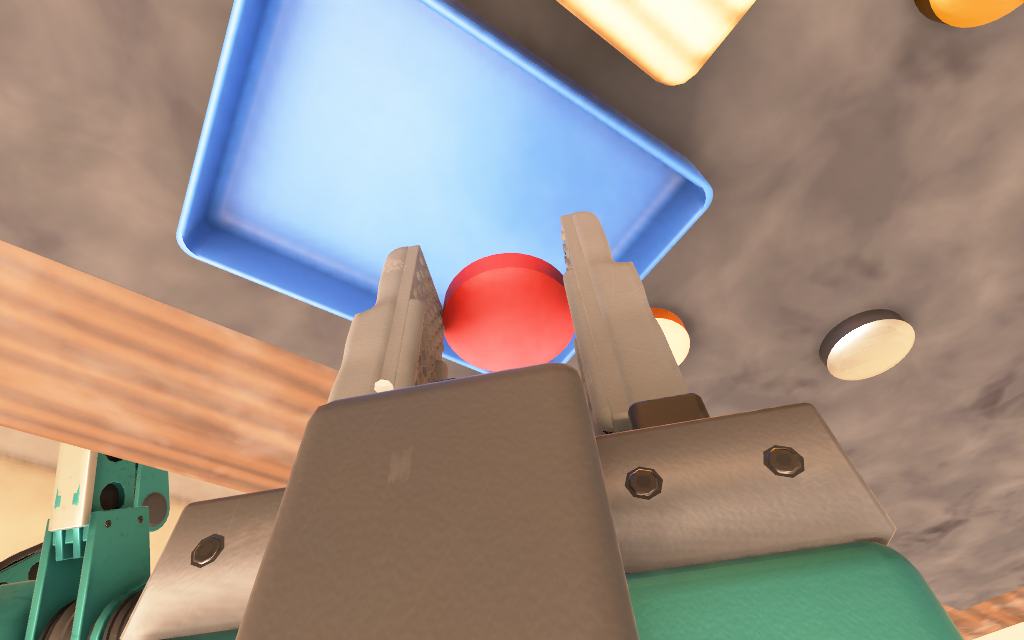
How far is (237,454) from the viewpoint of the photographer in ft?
1.022

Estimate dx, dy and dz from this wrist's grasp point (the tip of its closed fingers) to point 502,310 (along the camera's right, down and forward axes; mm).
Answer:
(1, 13, -3)

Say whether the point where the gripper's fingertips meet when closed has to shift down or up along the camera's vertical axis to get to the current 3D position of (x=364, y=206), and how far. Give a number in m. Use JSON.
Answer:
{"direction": "up", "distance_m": 0.029}

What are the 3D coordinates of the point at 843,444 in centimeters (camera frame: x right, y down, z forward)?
(20.9, 7.8, 32.5)

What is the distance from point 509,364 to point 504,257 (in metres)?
0.037

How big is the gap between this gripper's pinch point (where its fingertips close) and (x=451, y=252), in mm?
67

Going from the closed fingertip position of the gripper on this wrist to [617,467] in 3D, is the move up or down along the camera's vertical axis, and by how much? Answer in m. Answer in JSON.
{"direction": "down", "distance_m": 0.036}

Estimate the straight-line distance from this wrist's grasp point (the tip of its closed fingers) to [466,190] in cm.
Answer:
5.9

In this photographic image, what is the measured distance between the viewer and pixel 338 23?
6.49 inches

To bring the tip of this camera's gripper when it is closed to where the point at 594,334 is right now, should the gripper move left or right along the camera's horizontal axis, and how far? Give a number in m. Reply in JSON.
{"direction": "right", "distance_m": 0.021}

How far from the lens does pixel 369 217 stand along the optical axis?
8.18 inches

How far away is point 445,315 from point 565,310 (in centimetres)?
3.7

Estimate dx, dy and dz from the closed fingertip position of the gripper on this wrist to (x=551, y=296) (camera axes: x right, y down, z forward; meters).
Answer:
(0.016, 0.009, -0.005)

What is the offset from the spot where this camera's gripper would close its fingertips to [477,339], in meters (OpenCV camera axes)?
(-0.007, 0.022, 0.004)

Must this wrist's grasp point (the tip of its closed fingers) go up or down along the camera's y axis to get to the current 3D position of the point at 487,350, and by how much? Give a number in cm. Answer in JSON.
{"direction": "down", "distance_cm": 2.5}

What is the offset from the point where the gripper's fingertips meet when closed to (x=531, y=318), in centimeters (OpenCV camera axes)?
(1.0, 1.5, 0.0)

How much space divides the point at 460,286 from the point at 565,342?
0.129 ft

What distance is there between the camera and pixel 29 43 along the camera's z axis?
16.7 centimetres

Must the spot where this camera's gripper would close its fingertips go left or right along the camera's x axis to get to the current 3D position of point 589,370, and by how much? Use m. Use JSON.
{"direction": "right", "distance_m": 0.019}

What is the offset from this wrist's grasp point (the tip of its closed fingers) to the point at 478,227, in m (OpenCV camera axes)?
(-0.010, -0.023, 0.056)
